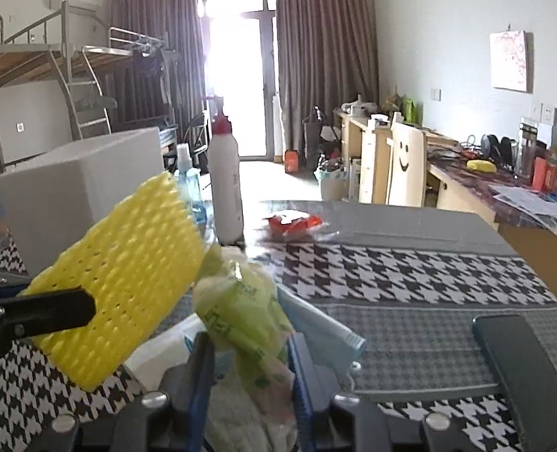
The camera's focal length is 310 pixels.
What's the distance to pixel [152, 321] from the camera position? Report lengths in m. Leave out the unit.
0.148
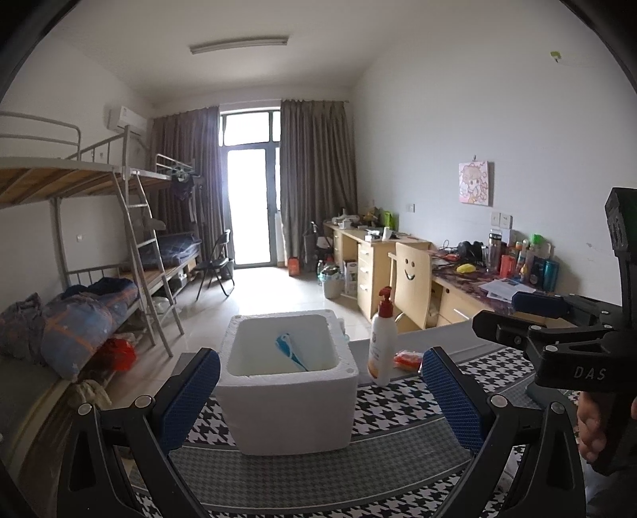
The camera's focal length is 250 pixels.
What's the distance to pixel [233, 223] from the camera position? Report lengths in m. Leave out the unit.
3.720
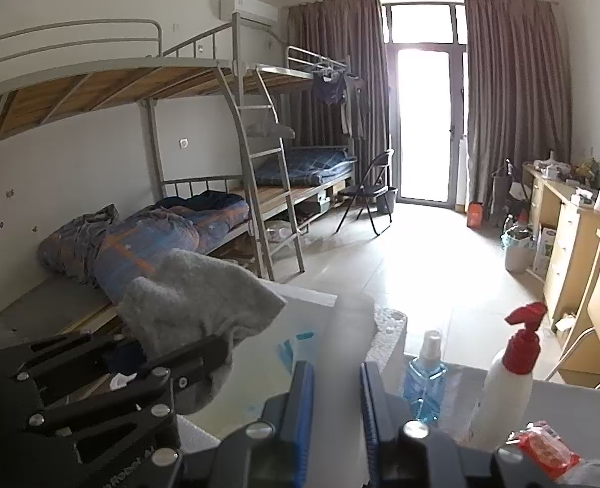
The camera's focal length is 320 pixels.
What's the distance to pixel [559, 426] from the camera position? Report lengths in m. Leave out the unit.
0.229
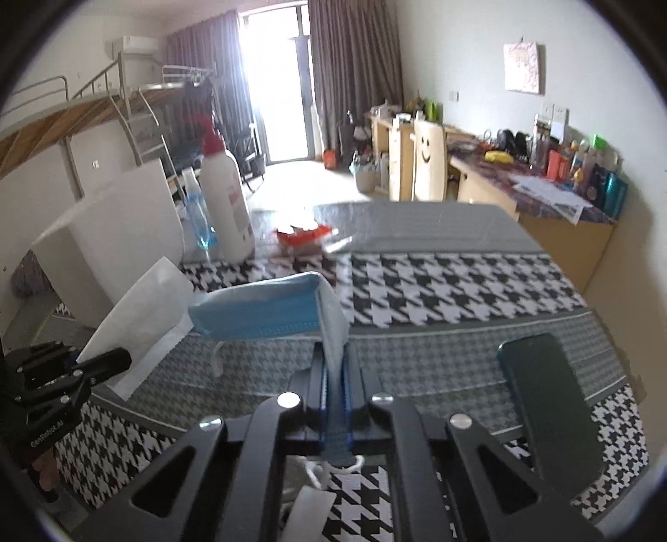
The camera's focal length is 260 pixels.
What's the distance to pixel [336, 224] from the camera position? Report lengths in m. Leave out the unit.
0.386
